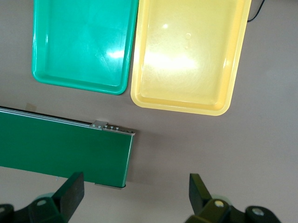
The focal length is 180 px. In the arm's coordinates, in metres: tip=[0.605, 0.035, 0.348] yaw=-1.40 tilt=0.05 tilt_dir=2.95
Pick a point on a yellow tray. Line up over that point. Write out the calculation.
Yellow tray: at (186, 55)
Going straight down, the gripper lands at: (147, 113)
Offset right in the picture ≈ 0.106 m
Offset up in the picture ≈ 0.155 m
Picture right, in the arm's axes = (cos(yaw), sin(yaw)) = (cos(-1.40), sin(-1.40)) = (0.170, -0.985)
Picture up, in the arm's axes = (-sin(yaw), cos(yaw)) = (0.985, 0.170)
Move = offset right × picture right + offset up × picture up = 0.106 × (0.170, -0.985) + 0.155 × (0.985, 0.170) = (0.171, -0.078) m
Goal = tip + move = (0.605, 0.035) + (0.171, -0.078) = (0.776, -0.043) m
Length of the move = √(0.171² + (-0.078)²) = 0.188 m
Lined up already (within 0.02 m)? 0.188 ≥ 0.02, so no
